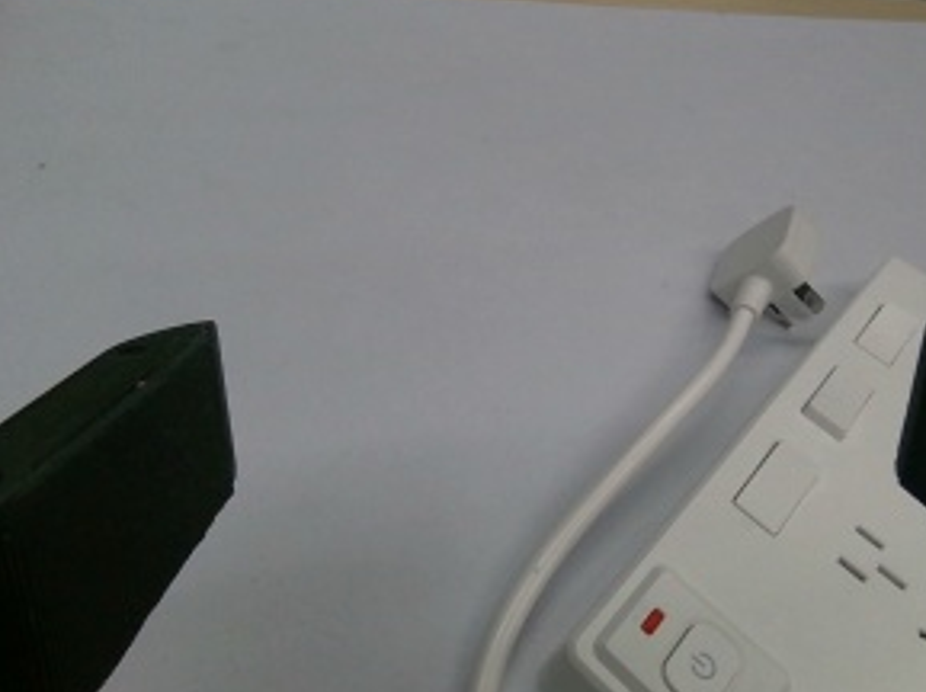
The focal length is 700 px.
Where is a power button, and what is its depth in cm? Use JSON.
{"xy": [700, 667], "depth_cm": 15.4}
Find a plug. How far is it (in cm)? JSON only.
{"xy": [770, 254], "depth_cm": 24.9}
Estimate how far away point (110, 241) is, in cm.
23.2
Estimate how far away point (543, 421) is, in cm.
22.2
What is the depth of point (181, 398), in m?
0.08
